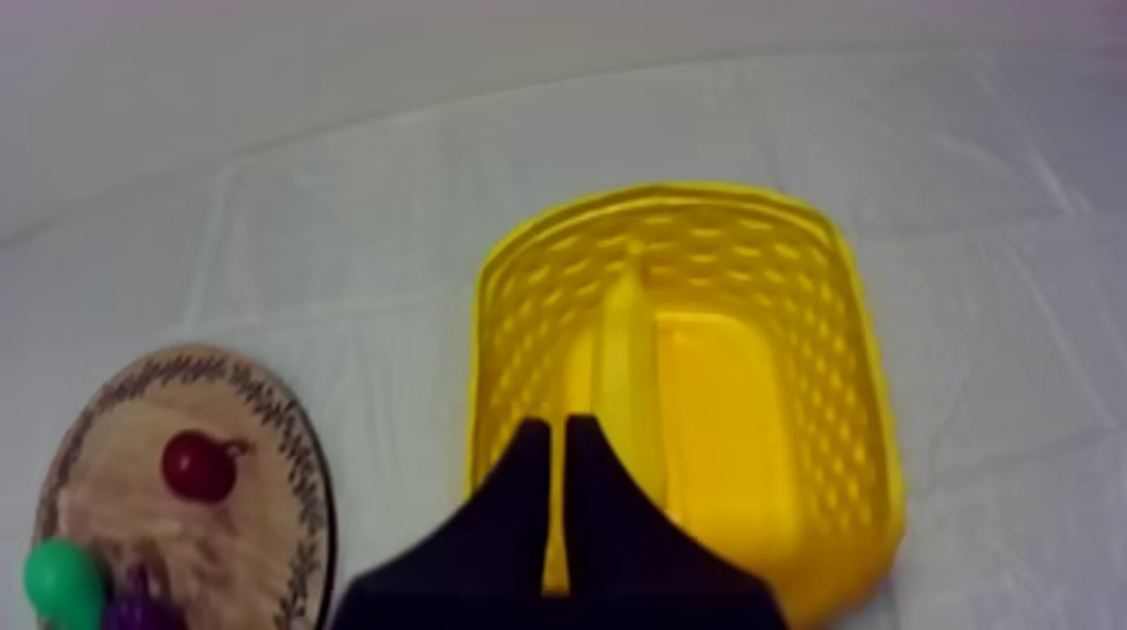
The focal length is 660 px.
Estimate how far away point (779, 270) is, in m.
0.351
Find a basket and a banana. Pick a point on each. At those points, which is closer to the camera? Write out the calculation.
Basket: at (846, 369), depth ≈ 30.0 cm
Banana: at (626, 356), depth ≈ 35.9 cm
Depths: 30.0 < 35.9
Answer: basket
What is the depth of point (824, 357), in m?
0.324
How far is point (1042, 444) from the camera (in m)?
0.329
